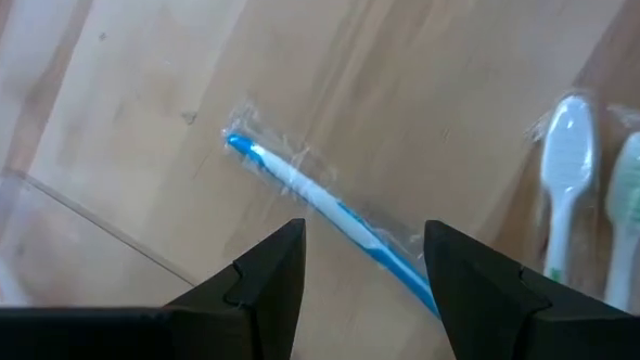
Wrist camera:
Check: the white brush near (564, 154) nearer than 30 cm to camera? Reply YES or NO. YES
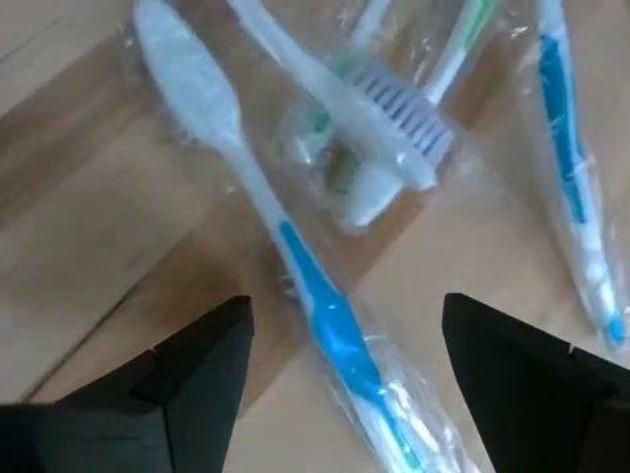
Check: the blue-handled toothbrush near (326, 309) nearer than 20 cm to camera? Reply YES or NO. YES
